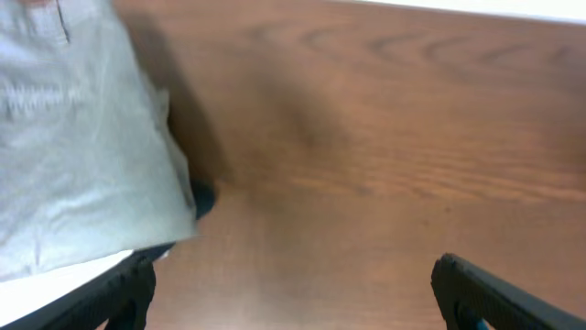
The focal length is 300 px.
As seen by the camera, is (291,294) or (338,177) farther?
(338,177)

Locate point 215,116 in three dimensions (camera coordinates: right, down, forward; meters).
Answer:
(-0.111, -0.068, 0.416)

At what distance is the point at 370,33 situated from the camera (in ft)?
1.620

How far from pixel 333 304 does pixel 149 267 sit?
30.0 centimetres

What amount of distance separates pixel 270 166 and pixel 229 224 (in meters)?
0.092

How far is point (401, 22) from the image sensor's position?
0.508m

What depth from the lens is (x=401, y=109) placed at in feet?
1.477

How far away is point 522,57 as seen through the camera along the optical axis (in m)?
0.510

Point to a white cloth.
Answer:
(63, 273)

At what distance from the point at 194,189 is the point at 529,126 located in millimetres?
507

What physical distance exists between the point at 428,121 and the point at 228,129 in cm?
29.5

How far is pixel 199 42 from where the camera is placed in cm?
45.5

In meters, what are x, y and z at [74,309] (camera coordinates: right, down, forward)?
(-0.048, 0.031, 0.064)

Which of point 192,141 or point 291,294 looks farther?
point 192,141

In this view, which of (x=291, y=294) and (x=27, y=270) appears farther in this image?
(x=291, y=294)

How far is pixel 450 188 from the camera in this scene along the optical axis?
41.4 cm

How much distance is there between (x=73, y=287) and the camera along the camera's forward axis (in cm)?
23.3

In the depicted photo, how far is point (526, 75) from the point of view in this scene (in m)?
0.498
